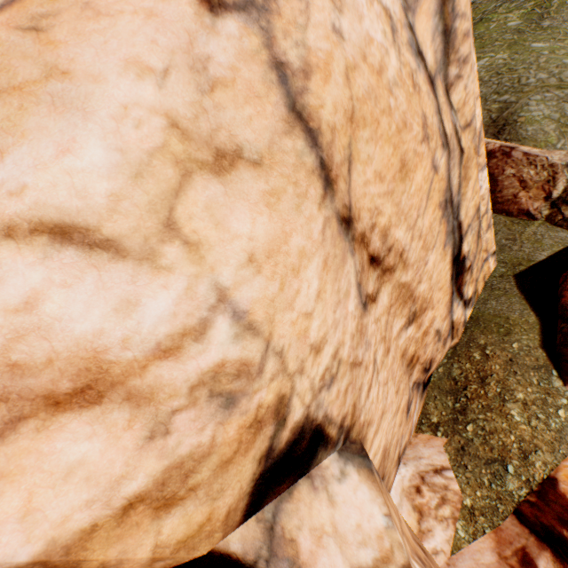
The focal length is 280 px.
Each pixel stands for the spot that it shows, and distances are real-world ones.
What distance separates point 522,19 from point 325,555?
42532 millimetres

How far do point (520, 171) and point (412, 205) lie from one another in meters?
12.9

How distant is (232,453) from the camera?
2061 millimetres

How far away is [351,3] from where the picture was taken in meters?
3.16

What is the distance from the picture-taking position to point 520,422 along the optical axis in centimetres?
744

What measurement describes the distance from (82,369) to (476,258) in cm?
1120

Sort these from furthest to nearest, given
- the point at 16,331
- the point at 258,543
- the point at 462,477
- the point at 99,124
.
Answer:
the point at 462,477 → the point at 258,543 → the point at 99,124 → the point at 16,331

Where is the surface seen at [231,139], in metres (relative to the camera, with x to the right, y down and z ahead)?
(-0.40, -1.10, 2.17)

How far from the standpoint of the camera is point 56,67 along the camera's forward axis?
1.76 metres

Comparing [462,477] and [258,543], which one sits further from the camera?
[462,477]

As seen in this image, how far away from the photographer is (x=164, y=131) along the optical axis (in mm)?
1885

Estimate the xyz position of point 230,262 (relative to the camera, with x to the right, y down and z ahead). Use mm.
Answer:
(-401, -162, 2119)

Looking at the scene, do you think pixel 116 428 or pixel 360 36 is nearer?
pixel 116 428

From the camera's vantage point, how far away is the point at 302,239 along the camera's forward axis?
259 centimetres

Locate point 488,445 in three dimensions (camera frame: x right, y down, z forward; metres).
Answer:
(5.28, 4.18, 7.34)

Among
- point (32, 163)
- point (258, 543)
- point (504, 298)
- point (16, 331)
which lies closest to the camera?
point (16, 331)

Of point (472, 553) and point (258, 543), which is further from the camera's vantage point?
point (472, 553)

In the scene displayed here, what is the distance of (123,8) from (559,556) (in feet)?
32.2

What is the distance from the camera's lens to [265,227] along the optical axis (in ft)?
7.59

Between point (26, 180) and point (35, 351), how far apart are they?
912 millimetres

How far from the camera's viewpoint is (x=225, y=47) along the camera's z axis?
217 centimetres

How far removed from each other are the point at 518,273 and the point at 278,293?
1279 cm

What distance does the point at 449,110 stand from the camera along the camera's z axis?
5.71 metres
